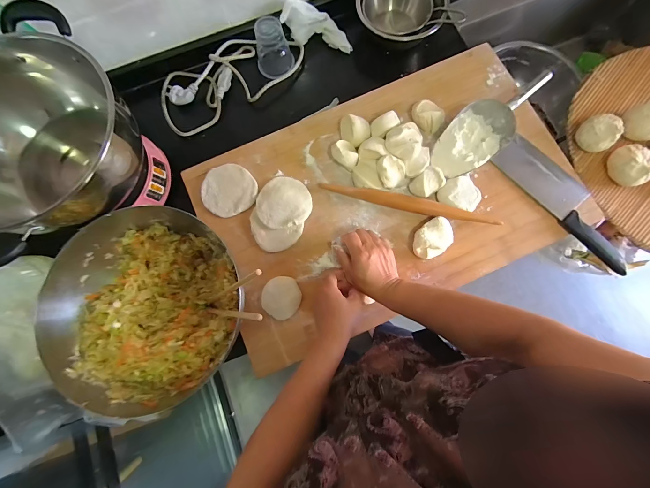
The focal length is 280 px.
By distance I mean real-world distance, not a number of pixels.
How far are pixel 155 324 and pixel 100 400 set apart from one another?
0.363 ft

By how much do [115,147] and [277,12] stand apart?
40.8cm

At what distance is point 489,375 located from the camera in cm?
23.8

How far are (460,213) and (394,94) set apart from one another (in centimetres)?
26.4

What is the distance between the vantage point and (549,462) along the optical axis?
175 mm

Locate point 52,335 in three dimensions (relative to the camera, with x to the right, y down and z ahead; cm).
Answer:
(-37.3, 12.5, 38.7)

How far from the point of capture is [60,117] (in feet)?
1.445

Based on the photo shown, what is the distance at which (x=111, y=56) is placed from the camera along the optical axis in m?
0.520

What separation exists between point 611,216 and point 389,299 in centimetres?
43.7

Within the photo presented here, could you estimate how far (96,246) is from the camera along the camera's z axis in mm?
430

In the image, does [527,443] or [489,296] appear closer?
[527,443]

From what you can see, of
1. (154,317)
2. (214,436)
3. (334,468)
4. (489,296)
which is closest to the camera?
(334,468)

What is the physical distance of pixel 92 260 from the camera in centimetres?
43.8

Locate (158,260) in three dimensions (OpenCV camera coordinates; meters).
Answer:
(-0.263, 0.025, 0.445)

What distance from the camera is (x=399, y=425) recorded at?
0.764ft

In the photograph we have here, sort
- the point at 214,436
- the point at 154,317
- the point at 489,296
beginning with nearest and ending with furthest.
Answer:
the point at 154,317, the point at 214,436, the point at 489,296

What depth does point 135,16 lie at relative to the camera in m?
0.497

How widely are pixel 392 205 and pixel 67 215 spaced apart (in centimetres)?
50.1

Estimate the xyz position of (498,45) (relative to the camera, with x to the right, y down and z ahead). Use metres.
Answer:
(0.429, -0.491, 0.699)

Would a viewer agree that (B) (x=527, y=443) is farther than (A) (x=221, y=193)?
No

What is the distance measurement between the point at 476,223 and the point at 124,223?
1.882 feet

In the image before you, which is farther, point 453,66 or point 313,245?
point 453,66

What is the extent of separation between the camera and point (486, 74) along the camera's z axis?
0.543m
